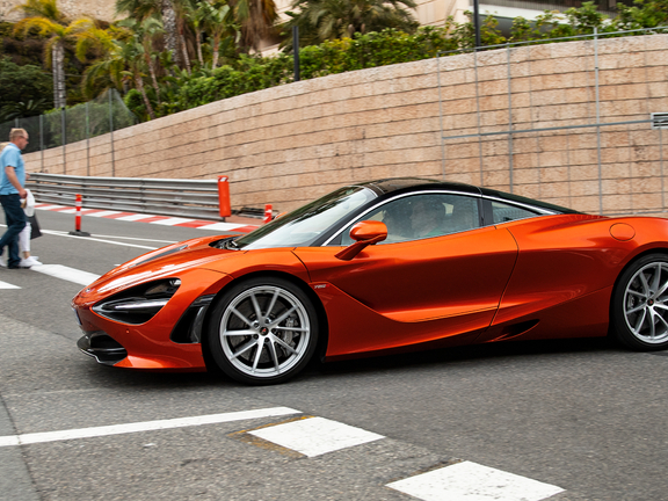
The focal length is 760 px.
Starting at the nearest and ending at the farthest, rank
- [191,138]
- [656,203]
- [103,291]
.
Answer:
[103,291]
[656,203]
[191,138]

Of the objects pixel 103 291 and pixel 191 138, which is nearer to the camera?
pixel 103 291

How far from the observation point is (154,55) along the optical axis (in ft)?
98.8

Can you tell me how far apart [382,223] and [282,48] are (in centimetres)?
2479

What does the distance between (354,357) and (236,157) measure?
15844mm

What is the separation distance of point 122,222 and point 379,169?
598 centimetres

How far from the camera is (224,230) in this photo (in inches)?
605

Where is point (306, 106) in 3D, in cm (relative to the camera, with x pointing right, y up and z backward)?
(-65, 342, -1801)

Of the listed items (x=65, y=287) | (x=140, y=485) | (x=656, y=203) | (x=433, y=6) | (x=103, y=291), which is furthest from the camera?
(x=433, y=6)

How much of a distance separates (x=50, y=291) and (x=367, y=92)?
1039 centimetres

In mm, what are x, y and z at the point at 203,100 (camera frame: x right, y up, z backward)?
(-3859, 4444, -22490)

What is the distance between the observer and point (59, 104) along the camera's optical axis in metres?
40.7

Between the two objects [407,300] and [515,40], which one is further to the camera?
[515,40]

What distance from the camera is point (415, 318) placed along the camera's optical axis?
4605 millimetres

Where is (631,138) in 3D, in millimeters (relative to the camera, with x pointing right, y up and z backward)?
(5543, 2086, -14090)

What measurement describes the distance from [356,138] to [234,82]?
5.76 meters

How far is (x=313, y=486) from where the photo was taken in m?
2.89

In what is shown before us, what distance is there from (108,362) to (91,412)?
1.46 ft

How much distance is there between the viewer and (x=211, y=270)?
4.32 m

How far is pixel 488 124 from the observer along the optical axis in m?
15.2

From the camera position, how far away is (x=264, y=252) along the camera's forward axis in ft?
14.7

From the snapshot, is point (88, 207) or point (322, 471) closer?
point (322, 471)

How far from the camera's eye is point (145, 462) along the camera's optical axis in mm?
3154
